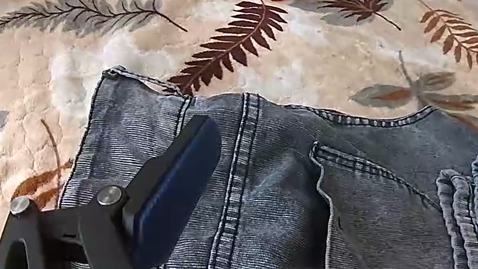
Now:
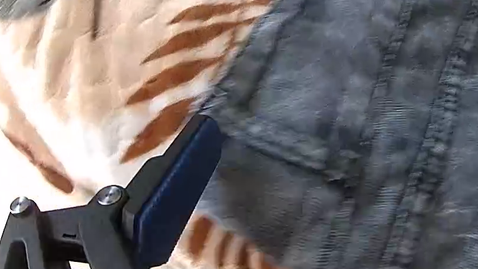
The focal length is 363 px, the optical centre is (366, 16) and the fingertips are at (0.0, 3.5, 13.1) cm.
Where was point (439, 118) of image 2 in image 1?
[219, 243]
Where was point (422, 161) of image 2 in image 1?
out of view
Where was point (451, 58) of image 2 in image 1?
[230, 176]
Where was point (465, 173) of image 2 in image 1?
out of view
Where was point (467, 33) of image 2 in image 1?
[240, 147]
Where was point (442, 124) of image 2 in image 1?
[221, 248]
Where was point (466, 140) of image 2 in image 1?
[246, 257]
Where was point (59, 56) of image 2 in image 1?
out of view
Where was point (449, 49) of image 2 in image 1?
[227, 168]
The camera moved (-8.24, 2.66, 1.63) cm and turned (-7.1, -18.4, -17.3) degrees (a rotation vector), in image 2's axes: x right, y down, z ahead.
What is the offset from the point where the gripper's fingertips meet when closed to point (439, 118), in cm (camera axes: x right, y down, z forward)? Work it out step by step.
Match in image 1: (219, 243)
Lens distortion: too large to triangulate
Depth ≈ 15.8 cm
Right of the camera ≈ 3.3 cm
Down from the camera ≈ 4.6 cm
From the fingertips = (right, down, depth) - fingertips = (3.3, 4.6, 15.8) - (0.0, 3.5, 13.1) = (3.3, 1.1, 2.7) cm
Between the fingers? no
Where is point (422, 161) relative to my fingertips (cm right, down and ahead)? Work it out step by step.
Match in image 1: out of view, so can't triangulate
Depth ≈ 14.1 cm
Right of the camera ≈ 2.3 cm
Down from the camera ≈ 6.0 cm
From the fingertips = (right, down, depth) - fingertips = (2.3, 6.0, 14.1) - (0.0, 3.5, 13.1) = (2.3, 2.5, 1.0) cm
Between the fingers? no
